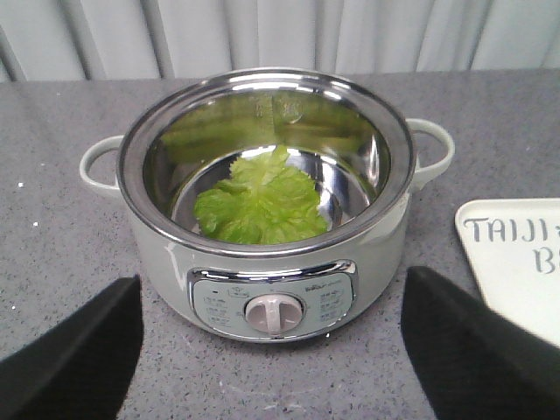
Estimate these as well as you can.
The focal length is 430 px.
[INFO] the steel pot at 272,302_width: 25 cm
[INFO] real distance the lettuce leaf at 263,204 to the grey table at 52,227: 25 cm
[INFO] lens-to-lettuce leaf at 263,204 distance: 39 cm
[INFO] the grey table at 52,227/the steel pot at 272,302 farther from lens: the grey table
